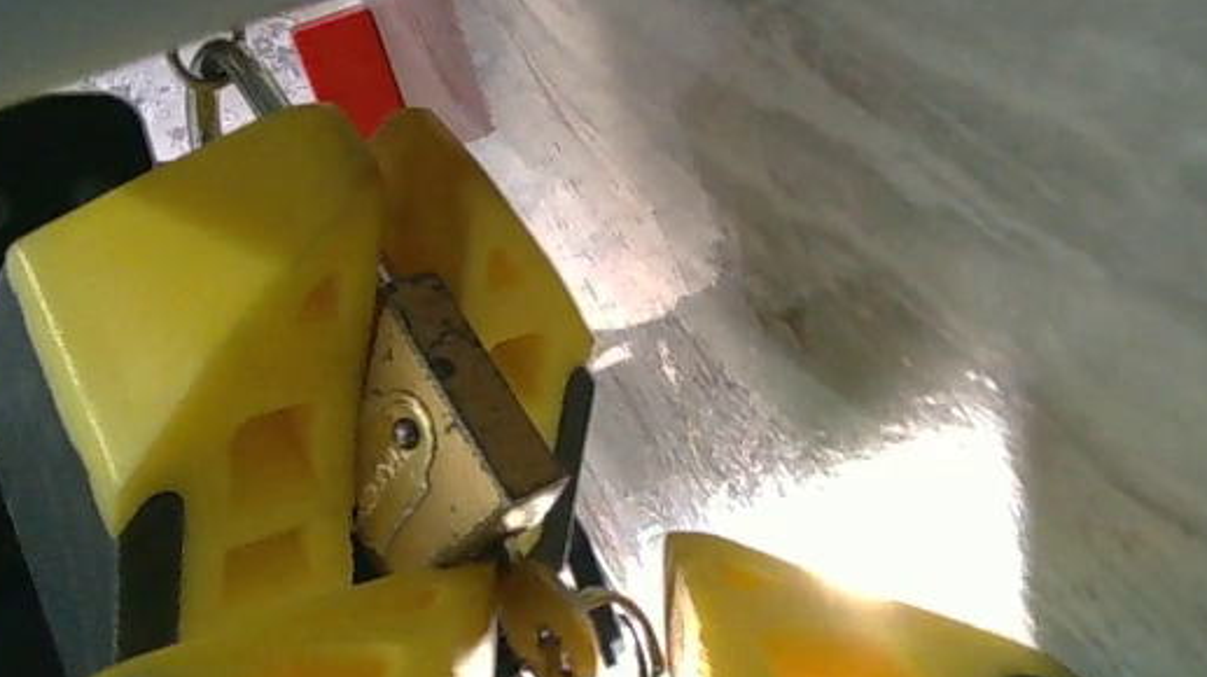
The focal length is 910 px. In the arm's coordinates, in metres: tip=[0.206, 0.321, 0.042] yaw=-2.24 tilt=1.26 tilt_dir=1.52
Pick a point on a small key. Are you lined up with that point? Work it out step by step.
Small key: at (563, 645)
Going straight down, the gripper lands at: (803, 485)
Offset right in the picture ≈ 0.004 m
Offset up in the picture ≈ -0.003 m
Picture right, in the arm's axes = (cos(yaw), sin(yaw)) = (cos(-2.24), sin(-2.24)) = (-0.620, -0.784)
Picture up, in the arm's axes = (-sin(yaw), cos(yaw)) = (0.784, -0.620)
Move = offset right * picture right + offset up * picture up = 0.004 * (-0.620, -0.784) + (-0.003) * (0.784, -0.620) = (-0.005, -0.001) m
Target = tip + move = (0.206, 0.321) + (-0.005, -0.001) = (0.201, 0.320) m
Length of the move = sqrt((-0.005)^2 + (-0.001)^2) = 0.005 m
Lined up (within 0.02 m)? 0.005 < 0.02, so yes
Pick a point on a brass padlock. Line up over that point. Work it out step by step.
Brass padlock: at (435, 458)
Going straight down, the gripper lands at: (803, 485)
Offset right in the picture ≈ -0.014 m
Offset up in the picture ≈ 0.012 m
Picture right, in the arm's axes = (cos(yaw), sin(yaw)) = (cos(-2.24), sin(-2.24)) = (-0.620, -0.784)
Picture up, in the arm's axes = (-sin(yaw), cos(yaw)) = (0.784, -0.620)
Move = offset right * picture right + offset up * picture up = -0.014 * (-0.620, -0.784) + 0.012 * (0.784, -0.620) = (0.018, 0.004) m
Target = tip + move = (0.206, 0.321) + (0.018, 0.004) = (0.224, 0.325) m
Length of the move = sqrt(0.018^2 + 0.004^2) = 0.018 m
Already lined up (within 0.02 m)? 0.018 < 0.02, so yes
